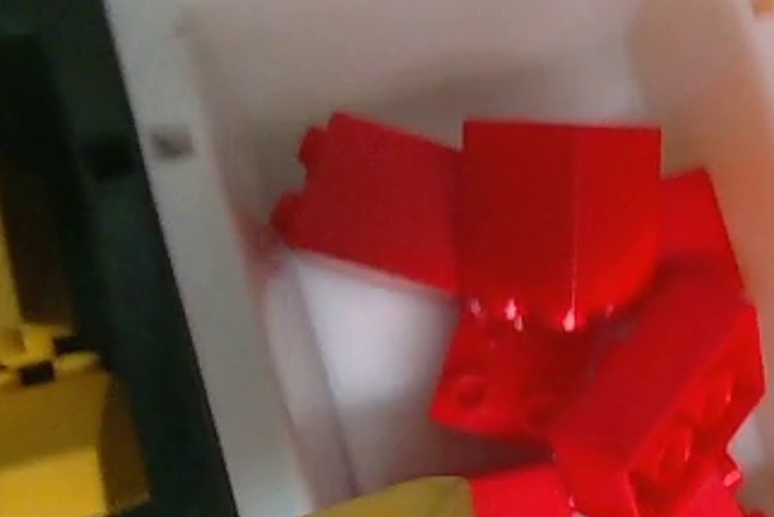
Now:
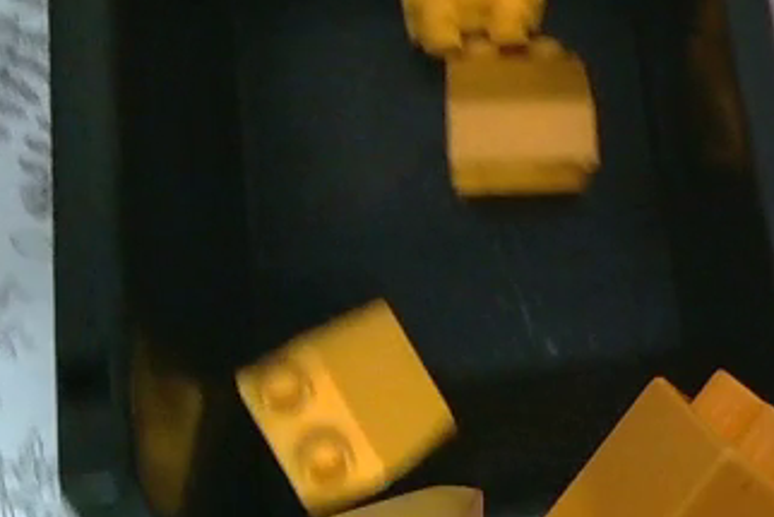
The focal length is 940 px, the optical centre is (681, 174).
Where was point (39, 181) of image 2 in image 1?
out of view
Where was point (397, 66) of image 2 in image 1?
out of view
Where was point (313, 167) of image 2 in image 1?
out of view
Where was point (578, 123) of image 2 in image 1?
[81, 477]
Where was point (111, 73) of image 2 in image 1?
out of view
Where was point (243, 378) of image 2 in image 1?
out of view
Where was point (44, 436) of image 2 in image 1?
out of view
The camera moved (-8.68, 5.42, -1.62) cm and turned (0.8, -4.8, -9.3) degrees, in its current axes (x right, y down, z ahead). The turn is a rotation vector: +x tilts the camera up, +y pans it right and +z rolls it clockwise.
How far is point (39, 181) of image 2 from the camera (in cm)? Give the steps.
In image 1: out of view, so can't triangulate
Depth by eye ≈ 21.2 cm
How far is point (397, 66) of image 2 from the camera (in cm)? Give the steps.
In image 1: out of view, so can't triangulate
Depth by eye ≈ 23.1 cm
